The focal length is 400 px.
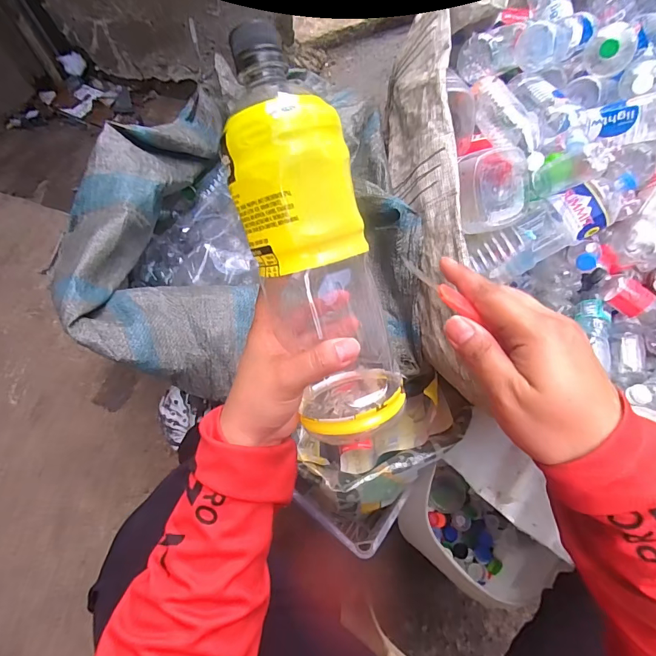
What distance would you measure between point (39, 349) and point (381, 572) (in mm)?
915

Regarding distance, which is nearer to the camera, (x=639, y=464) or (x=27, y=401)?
(x=639, y=464)

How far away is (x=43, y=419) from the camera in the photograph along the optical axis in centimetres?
82.0

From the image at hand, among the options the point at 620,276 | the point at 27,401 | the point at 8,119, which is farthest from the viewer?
the point at 8,119

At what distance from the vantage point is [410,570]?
0.864m

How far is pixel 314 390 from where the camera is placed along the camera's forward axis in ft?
1.081

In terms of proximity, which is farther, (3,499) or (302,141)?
(3,499)

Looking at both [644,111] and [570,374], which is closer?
[570,374]

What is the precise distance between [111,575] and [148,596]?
0.149 metres

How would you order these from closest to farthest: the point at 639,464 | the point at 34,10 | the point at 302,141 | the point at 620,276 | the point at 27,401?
1. the point at 639,464
2. the point at 302,141
3. the point at 620,276
4. the point at 27,401
5. the point at 34,10

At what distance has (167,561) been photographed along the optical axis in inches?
9.96

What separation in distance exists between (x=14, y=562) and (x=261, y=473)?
0.711 metres

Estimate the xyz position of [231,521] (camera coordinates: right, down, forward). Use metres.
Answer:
(-0.062, 0.125, 0.257)

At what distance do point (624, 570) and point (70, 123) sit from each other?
203.4 centimetres

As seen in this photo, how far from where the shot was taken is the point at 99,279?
19.72 inches

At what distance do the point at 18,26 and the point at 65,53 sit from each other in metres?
0.150

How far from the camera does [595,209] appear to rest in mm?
659

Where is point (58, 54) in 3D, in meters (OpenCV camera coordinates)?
(-1.038, -1.052, 1.525)

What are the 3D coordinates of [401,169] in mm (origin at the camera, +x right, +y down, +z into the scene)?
(114, -245, 612)

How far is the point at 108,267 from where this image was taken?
516 mm

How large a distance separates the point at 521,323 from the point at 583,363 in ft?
0.116

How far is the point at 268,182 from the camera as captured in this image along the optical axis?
0.750ft

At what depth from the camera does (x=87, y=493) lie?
0.749 metres
